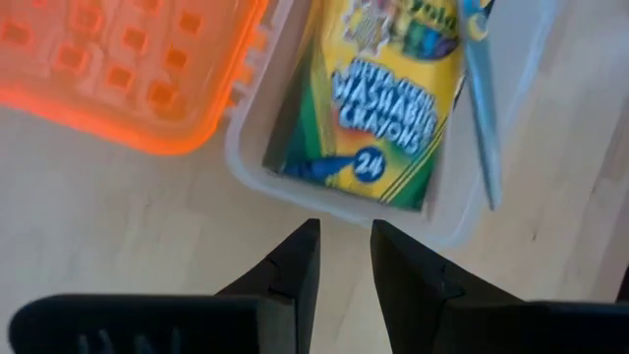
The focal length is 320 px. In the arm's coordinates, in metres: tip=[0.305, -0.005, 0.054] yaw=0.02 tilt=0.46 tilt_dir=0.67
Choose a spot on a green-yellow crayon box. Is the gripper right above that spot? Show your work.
Green-yellow crayon box: pixel (374, 88)
Spot straight below the gripper: (293, 207)
Error right in the picture ~ 0.021 m
Error up in the picture ~ 0.055 m
Picture right, in the arm's axes = (cos(yaw), sin(yaw)) = (cos(0.02), sin(0.02)) = (1.000, 0.020)
Picture up, in the arm's axes = (-sin(yaw), cos(yaw)) = (-0.020, 1.000)
Move = error right * picture right + error up * picture up = 0.021 * (1.000, 0.020) + 0.055 * (-0.020, 1.000) = (0.020, 0.055) m
New position = tip + move = (0.305, -0.005) + (0.020, 0.055) = (0.325, 0.050) m
Distance to move = sqrt(0.020**2 + 0.055**2) = 0.059 m
Lined up (within 0.02 m)? 0.059 >= 0.02, so no
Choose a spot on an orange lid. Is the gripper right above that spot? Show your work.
Orange lid: pixel (123, 68)
Spot straight below the gripper: (293, 207)
Error right in the picture ~ -0.075 m
Error up in the picture ~ 0.064 m
Picture right, in the arm's axes = (cos(yaw), sin(yaw)) = (cos(0.02), sin(0.02)) = (1.000, 0.020)
Picture up, in the arm's axes = (-sin(yaw), cos(yaw)) = (-0.020, 1.000)
Move = error right * picture right + error up * picture up = -0.075 * (1.000, 0.020) + 0.064 * (-0.020, 1.000) = (-0.076, 0.062) m
New position = tip + move = (0.305, -0.005) + (-0.076, 0.062) = (0.229, 0.057) m
Distance to move = sqrt((-0.076)**2 + 0.062**2) = 0.098 m
Lined up (within 0.02 m)? 0.098 >= 0.02, so no
